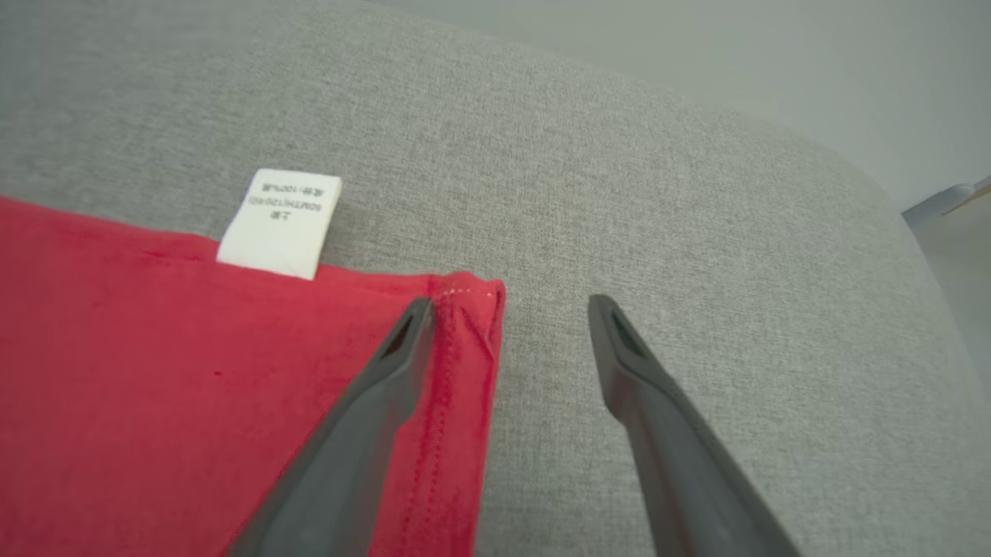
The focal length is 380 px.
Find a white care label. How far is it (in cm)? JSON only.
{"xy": [282, 220], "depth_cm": 10.7}
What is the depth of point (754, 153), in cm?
21.5
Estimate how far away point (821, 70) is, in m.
0.44
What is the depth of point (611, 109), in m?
0.20
